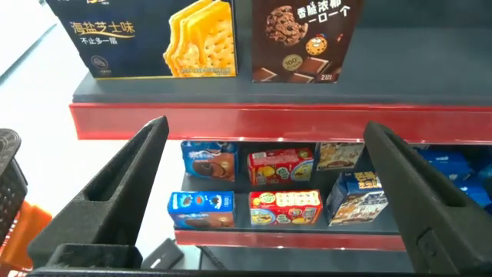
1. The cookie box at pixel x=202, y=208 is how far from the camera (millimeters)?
about 503 mm
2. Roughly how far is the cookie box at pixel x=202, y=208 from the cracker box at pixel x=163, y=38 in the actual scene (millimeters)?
about 352 mm
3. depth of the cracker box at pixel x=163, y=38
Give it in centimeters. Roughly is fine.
about 24 cm
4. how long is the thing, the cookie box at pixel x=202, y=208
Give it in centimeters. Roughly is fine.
about 13 cm
